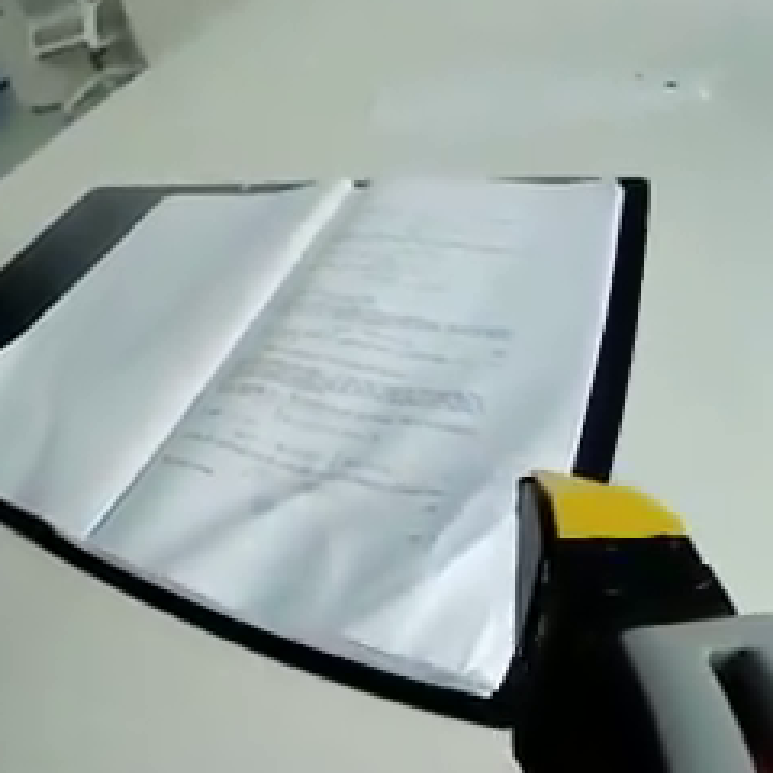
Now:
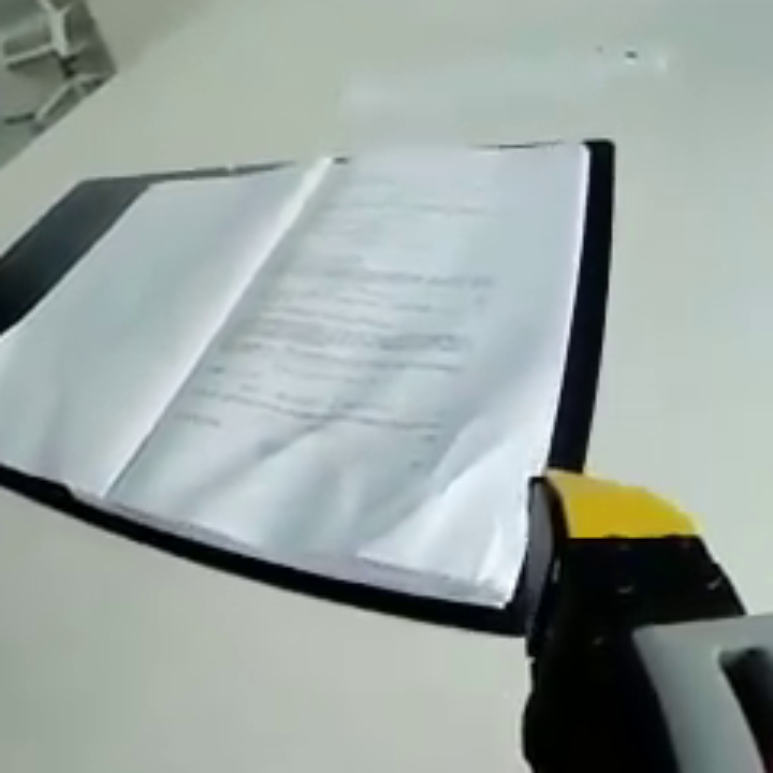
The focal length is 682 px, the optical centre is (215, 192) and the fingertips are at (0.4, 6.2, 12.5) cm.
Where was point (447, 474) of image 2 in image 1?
[445, 550]
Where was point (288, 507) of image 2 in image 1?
[275, 571]
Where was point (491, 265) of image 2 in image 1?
[511, 314]
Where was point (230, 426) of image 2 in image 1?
[221, 476]
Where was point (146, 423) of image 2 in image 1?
[136, 462]
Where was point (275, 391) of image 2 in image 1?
[272, 441]
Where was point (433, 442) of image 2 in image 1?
[434, 513]
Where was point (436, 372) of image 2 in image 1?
[444, 432]
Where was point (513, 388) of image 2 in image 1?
[526, 452]
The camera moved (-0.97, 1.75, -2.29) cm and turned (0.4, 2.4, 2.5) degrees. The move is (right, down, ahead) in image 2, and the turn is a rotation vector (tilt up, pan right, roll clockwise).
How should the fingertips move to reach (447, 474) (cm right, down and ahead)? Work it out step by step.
Match in image 1: (445, 550)
Lens distortion: too large to triangulate
Depth by eye ≈ 23.0 cm
Right of the camera ≈ 8.7 cm
Down from the camera ≈ 10.6 cm
Offset = (right, down, depth) - fingertips = (8.7, 10.6, 23.0) - (0.4, 6.2, 12.5) = (8.3, 4.4, 10.5) cm
Between the fingers? no
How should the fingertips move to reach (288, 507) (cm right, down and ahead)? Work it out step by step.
Match in image 1: (275, 571)
Lens distortion: too large to triangulate
Depth by eye ≈ 25.0 cm
Right of the camera ≈ 2.9 cm
Down from the camera ≈ 12.5 cm
Offset = (right, down, depth) - fingertips = (2.9, 12.5, 25.0) - (0.4, 6.2, 12.5) = (2.5, 6.3, 12.5) cm
Between the fingers? no
